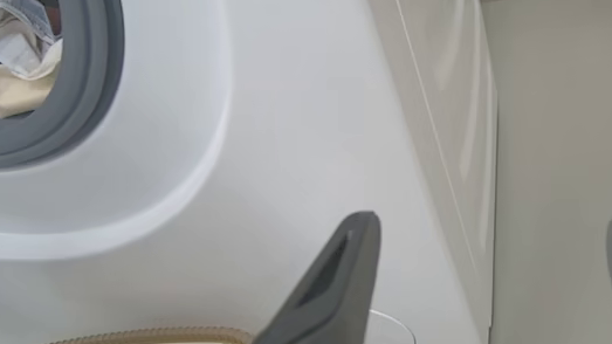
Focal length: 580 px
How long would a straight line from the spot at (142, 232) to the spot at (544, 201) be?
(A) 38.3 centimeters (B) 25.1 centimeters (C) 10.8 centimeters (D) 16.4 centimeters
(A) 38.3 centimeters
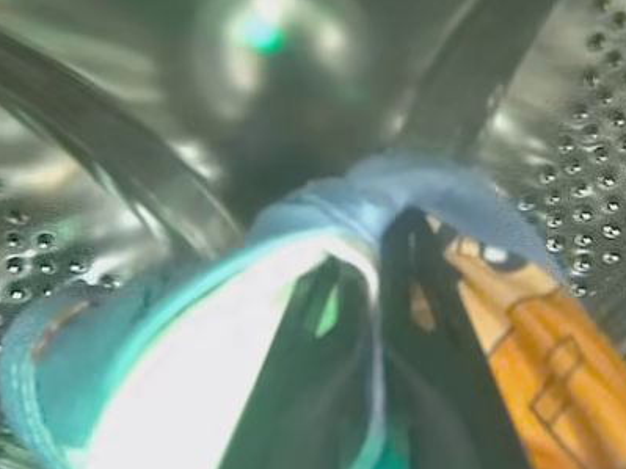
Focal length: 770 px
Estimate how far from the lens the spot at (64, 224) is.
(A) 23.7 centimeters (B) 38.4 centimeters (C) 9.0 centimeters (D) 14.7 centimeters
(B) 38.4 centimeters
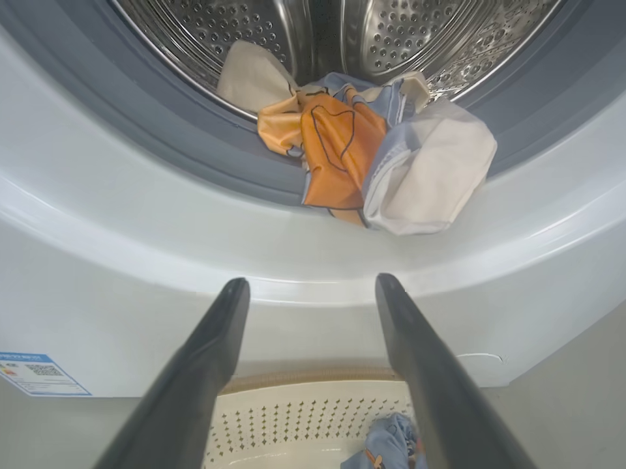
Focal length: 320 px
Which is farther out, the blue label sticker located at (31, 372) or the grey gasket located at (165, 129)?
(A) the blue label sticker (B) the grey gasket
(A) the blue label sticker
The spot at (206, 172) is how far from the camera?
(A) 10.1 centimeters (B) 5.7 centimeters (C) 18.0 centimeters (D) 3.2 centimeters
(C) 18.0 centimeters
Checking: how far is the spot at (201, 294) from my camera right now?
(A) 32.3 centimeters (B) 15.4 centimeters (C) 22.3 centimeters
(C) 22.3 centimeters
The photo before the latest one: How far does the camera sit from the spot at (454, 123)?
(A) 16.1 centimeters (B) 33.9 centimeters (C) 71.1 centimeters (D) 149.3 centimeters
(B) 33.9 centimeters
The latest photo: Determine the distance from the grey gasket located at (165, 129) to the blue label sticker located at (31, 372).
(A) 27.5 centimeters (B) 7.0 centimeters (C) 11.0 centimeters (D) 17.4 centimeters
(A) 27.5 centimeters
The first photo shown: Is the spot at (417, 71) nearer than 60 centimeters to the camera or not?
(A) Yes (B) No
(A) Yes
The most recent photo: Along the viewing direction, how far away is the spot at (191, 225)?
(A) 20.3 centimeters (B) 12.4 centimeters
(A) 20.3 centimeters
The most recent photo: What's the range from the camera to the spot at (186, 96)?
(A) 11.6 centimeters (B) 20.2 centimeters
(B) 20.2 centimeters
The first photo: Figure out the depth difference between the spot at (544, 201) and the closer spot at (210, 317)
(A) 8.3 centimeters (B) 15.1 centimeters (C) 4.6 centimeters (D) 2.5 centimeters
(A) 8.3 centimeters
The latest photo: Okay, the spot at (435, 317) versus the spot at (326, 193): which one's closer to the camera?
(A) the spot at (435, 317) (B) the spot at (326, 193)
(B) the spot at (326, 193)
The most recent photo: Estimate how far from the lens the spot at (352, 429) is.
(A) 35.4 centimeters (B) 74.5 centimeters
(A) 35.4 centimeters
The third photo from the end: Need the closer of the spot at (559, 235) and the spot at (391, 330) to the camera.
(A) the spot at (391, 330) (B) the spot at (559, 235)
(A) the spot at (391, 330)
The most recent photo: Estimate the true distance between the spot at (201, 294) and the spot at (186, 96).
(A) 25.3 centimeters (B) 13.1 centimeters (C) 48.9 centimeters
(B) 13.1 centimeters
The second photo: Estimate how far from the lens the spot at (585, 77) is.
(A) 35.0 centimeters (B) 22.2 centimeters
(A) 35.0 centimeters
